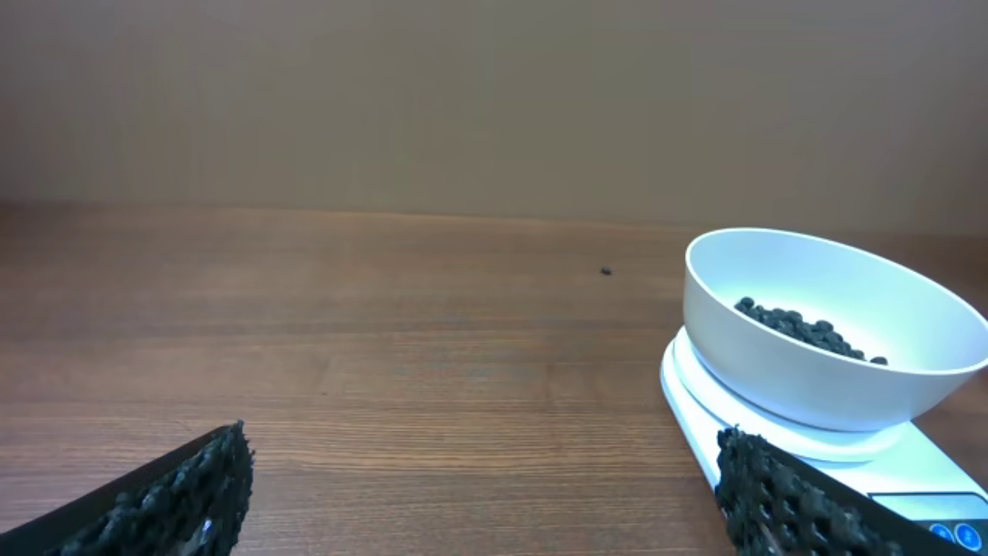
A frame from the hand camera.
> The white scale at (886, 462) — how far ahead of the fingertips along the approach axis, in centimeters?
For the fingertips to be even with the white scale at (886, 462), the arm must advance 14.4 cm.
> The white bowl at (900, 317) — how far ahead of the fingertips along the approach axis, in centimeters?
For the fingertips to be even with the white bowl at (900, 317), the arm must advance 22.1 cm.
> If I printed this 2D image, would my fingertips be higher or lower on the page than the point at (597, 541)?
The fingertips are higher in the 2D image.
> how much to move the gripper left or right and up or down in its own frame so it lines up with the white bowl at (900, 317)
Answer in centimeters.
Aligning the claw with the white bowl at (900, 317) in the gripper's frame takes 27.5 cm to the right and 9.9 cm down.
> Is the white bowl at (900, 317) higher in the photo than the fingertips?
Yes.
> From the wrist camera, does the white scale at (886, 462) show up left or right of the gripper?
To reach the white scale at (886, 462), the hand has to go right.
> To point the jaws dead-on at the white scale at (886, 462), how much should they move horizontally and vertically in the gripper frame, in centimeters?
To center the white scale at (886, 462) on the tool axis, the gripper moves 23.1 cm to the right and 15.2 cm down.
